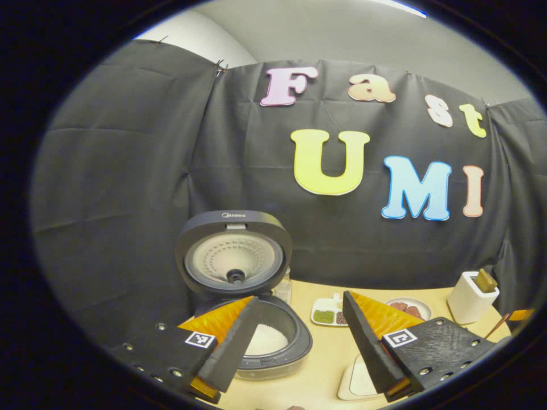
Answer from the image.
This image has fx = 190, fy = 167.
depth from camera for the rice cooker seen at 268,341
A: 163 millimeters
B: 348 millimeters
B: 348 millimeters

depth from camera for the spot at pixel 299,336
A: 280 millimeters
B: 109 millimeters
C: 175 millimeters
A: 280 millimeters

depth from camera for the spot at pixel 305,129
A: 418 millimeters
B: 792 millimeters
B: 792 millimeters

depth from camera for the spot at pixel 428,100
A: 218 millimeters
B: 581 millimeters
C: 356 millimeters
B: 581 millimeters

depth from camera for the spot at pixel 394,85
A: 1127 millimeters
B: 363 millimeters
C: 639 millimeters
C: 639 millimeters

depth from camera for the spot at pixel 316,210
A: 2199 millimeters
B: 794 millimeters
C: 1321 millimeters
B: 794 millimeters

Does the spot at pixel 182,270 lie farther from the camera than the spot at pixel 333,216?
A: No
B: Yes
A: No

